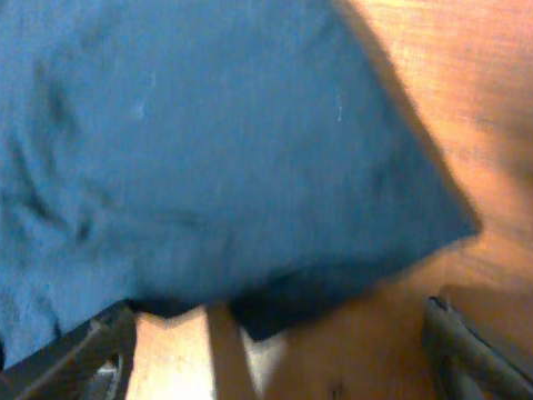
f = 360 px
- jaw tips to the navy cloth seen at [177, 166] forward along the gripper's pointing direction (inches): 2.1
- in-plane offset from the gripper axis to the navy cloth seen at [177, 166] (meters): left by 0.037, then up by 0.027
